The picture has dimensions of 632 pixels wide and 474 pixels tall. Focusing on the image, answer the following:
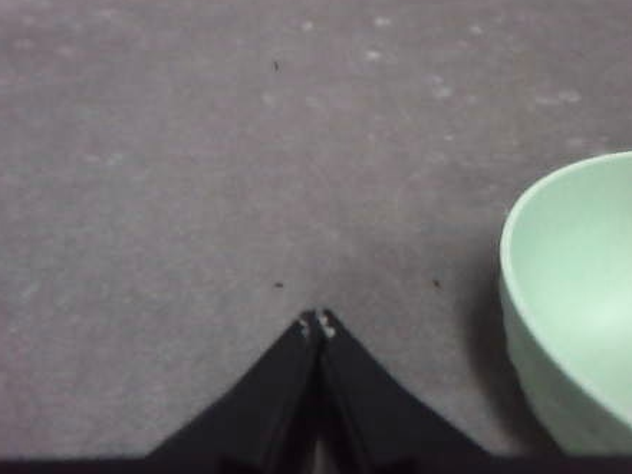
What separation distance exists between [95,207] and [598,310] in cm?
25.6

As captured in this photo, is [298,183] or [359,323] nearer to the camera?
[359,323]

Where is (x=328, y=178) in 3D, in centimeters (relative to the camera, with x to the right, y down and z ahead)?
(0.7, -3.4, 37.7)

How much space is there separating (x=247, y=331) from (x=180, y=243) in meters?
0.073

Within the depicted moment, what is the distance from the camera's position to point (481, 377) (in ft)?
0.866

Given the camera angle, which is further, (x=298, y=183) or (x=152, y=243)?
(x=298, y=183)

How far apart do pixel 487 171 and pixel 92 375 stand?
0.788ft

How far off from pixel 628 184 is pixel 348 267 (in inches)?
5.02

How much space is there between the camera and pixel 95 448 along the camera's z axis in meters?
0.242

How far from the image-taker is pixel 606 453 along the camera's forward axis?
0.177 metres

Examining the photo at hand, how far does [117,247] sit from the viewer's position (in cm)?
33.1

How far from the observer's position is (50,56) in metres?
0.521

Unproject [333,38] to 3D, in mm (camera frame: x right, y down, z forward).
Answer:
(15, -169, 544)

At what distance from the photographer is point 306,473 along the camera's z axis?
4.55 inches

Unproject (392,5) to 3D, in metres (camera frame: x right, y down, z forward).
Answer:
(0.072, -0.219, 0.605)

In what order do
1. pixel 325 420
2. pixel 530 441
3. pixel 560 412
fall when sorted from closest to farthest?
pixel 325 420 → pixel 560 412 → pixel 530 441

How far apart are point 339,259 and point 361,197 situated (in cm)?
5.4

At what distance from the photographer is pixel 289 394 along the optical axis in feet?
0.317

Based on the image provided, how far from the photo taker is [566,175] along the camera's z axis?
0.240m

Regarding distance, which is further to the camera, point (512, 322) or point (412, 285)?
point (412, 285)

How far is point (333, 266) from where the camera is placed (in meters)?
0.317

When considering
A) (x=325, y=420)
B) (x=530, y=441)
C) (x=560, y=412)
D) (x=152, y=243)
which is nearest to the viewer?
(x=325, y=420)

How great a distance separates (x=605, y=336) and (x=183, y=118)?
29.5 centimetres
